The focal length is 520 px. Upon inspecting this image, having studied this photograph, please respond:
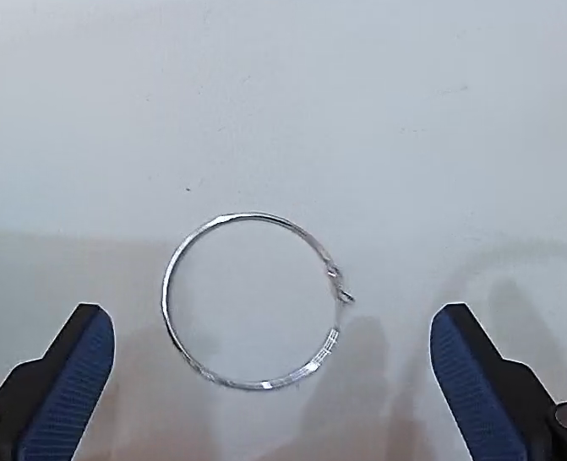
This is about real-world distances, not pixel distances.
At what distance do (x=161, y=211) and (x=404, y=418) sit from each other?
9.2 centimetres

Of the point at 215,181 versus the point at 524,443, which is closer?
the point at 524,443

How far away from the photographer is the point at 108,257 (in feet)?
0.461

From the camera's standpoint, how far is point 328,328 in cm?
14.6

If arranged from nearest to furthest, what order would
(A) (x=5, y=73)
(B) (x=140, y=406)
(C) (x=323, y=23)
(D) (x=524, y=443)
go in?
(D) (x=524, y=443) < (B) (x=140, y=406) < (A) (x=5, y=73) < (C) (x=323, y=23)

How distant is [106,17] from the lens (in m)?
0.164

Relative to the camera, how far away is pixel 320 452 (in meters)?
0.135

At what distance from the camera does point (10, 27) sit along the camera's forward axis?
0.155 meters

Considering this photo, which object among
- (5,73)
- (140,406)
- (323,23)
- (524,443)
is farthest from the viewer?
(323,23)

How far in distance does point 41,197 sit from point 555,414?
140 mm

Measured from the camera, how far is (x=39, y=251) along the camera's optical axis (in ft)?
0.448

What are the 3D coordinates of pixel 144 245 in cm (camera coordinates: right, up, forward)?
(-3.9, -0.5, 14.4)

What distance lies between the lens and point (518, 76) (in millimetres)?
189

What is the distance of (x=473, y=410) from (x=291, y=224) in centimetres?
8.0

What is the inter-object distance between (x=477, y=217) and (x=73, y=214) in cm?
12.7

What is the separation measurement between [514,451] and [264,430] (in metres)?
0.076

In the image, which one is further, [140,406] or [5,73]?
[5,73]

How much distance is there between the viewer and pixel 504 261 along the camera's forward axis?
0.163 meters

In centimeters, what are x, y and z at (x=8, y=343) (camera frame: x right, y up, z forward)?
(-7.5, -3.3, 12.7)

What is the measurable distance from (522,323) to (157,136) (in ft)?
0.432

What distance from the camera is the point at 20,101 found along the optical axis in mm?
148

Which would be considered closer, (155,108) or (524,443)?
(524,443)

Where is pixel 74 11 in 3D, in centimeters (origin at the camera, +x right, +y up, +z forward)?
(-7.4, 7.6, 16.2)
